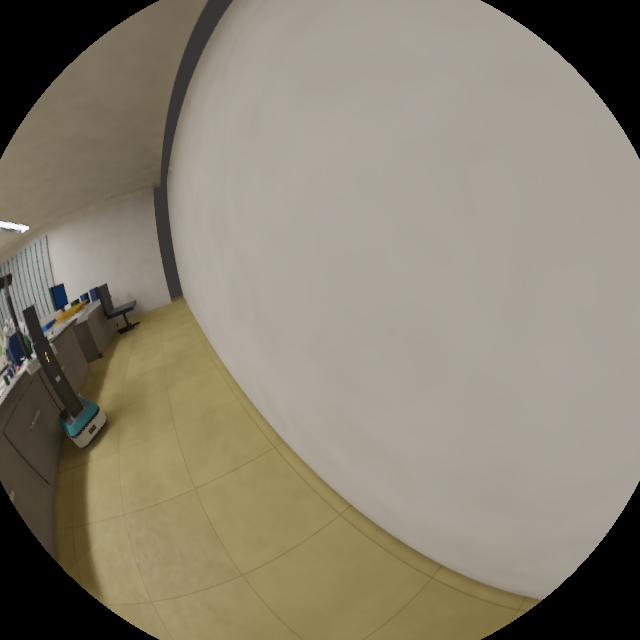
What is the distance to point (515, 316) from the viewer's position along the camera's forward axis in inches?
7.35

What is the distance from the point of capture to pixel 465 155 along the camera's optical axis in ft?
0.535

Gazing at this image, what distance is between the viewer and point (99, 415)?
1.054 metres

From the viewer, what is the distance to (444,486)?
33.6cm

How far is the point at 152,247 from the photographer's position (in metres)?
3.979

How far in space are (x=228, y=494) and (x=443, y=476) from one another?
1.140m

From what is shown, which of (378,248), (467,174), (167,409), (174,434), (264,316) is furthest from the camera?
(167,409)

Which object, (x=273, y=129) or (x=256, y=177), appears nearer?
(x=273, y=129)

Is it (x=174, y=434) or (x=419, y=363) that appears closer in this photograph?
(x=419, y=363)

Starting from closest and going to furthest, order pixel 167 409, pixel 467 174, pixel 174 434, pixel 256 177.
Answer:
1. pixel 467 174
2. pixel 256 177
3. pixel 174 434
4. pixel 167 409

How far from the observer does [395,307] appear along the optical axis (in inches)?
13.08

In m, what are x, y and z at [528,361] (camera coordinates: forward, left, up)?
(0.181, -0.267, -0.053)

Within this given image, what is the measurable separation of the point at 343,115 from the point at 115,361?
147.89 inches

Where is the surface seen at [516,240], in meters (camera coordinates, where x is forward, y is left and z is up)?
(0.160, -0.222, 0.090)

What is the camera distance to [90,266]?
2.923 meters

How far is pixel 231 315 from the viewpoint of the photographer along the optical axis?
1150 mm

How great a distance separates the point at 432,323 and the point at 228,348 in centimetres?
156.3

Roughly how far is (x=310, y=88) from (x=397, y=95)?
22.4 cm

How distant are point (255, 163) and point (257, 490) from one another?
1.475m

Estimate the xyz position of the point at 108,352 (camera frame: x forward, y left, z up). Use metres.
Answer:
(2.397, 3.621, -0.556)

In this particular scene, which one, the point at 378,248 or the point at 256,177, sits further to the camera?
the point at 256,177

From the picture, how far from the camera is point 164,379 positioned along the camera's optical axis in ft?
6.049

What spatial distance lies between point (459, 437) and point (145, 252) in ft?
19.923
